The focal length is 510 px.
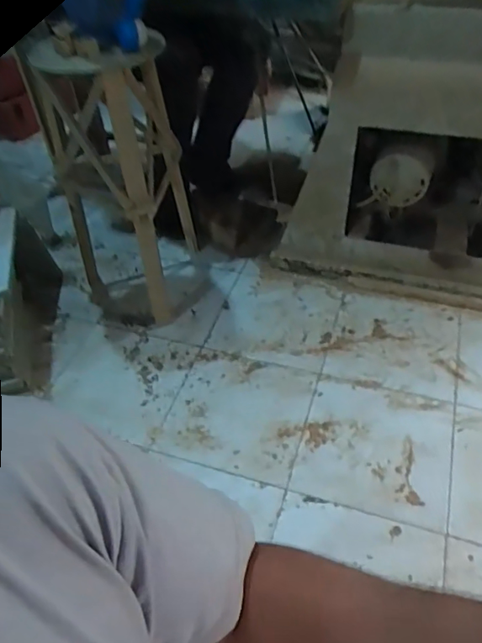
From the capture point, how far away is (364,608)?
343mm

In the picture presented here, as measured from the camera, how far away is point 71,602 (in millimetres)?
230

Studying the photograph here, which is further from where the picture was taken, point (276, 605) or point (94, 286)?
point (94, 286)

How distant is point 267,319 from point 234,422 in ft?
1.07

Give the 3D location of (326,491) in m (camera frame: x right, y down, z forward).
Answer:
(0.167, 0.332, 0.994)

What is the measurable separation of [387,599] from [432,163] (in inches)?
46.96

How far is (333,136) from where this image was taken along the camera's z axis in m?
1.31

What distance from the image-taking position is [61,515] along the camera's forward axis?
0.24 metres

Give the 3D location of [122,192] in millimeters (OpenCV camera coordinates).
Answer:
(-241, -262, 1036)

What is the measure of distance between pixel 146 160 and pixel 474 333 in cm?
92.3

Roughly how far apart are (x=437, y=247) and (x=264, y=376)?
1.856 ft

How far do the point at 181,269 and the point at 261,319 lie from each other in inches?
11.98

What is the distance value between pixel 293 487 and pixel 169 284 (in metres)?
0.64

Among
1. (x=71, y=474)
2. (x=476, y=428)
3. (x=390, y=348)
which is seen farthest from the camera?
(x=390, y=348)

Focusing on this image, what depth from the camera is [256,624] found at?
0.36 metres

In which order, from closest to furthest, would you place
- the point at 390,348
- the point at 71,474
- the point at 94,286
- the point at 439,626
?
the point at 71,474, the point at 439,626, the point at 390,348, the point at 94,286

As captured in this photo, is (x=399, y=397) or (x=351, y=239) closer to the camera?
(x=399, y=397)

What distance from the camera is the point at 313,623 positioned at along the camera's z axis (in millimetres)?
353

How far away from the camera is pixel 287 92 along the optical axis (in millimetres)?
2141

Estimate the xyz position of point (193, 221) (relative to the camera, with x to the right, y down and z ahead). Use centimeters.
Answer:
(-14.4, -30.1, 153.2)

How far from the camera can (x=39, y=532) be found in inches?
9.06

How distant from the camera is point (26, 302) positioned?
137.5 cm

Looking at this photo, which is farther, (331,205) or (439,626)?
(331,205)
